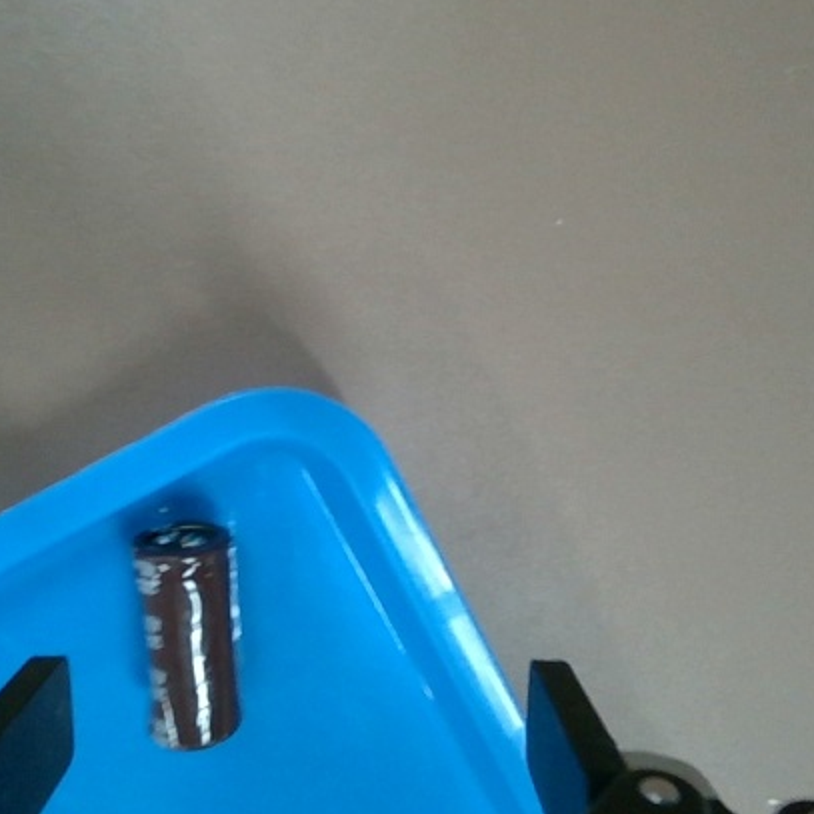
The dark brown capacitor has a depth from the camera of 21.4 cm.
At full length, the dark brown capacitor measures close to 6.6 cm.
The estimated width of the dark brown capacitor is 2.5 cm.
